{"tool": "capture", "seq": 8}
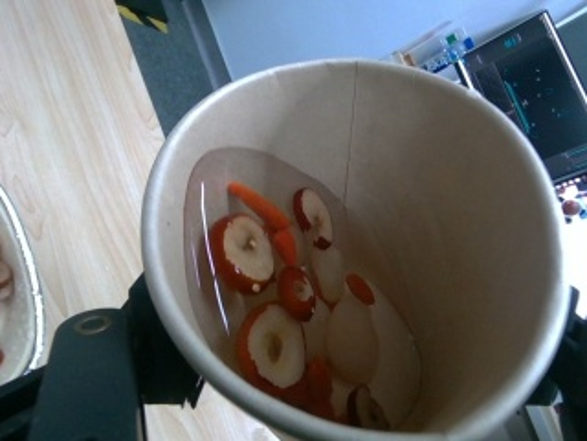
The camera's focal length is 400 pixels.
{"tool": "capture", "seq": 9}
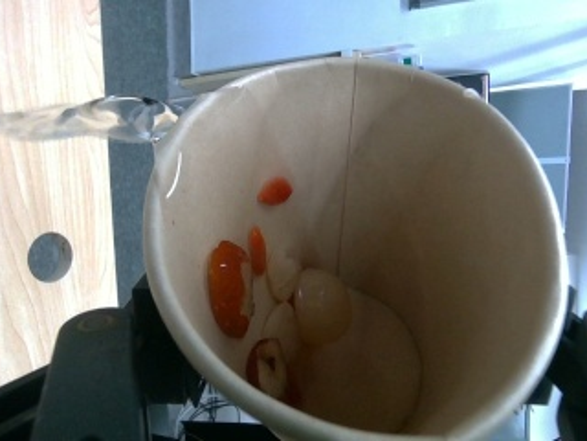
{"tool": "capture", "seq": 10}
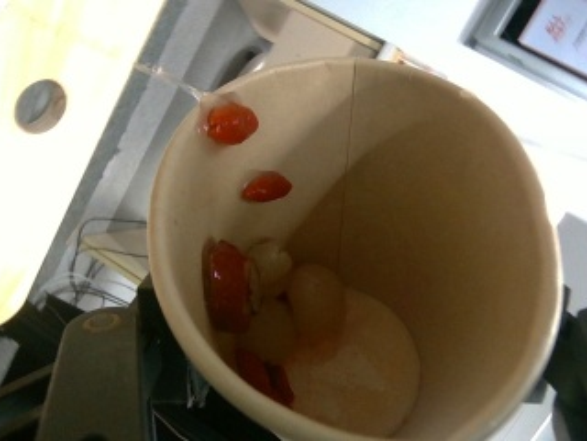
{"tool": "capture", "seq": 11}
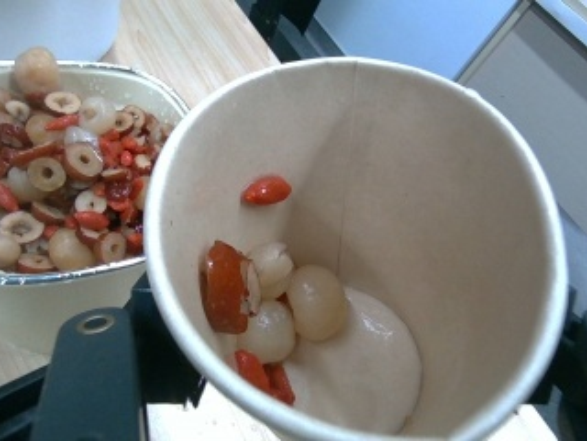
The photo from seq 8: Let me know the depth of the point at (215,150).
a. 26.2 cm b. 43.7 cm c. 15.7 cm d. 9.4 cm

d

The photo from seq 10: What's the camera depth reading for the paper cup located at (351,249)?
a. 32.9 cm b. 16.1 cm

b

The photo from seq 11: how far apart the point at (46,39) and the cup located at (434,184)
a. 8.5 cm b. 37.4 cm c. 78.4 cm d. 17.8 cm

b

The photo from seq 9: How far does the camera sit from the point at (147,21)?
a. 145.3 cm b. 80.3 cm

a

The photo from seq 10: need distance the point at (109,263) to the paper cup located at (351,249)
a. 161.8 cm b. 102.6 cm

a

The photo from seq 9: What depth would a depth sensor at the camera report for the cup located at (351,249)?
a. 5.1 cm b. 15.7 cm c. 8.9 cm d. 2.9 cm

b

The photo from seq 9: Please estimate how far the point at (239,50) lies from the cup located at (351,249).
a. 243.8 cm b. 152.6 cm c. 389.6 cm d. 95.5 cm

b

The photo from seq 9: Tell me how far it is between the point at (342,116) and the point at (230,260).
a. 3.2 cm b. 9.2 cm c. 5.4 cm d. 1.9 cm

c

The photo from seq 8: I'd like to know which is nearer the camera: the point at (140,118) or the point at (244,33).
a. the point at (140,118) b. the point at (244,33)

a

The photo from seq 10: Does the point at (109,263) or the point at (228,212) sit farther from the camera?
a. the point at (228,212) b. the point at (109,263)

b

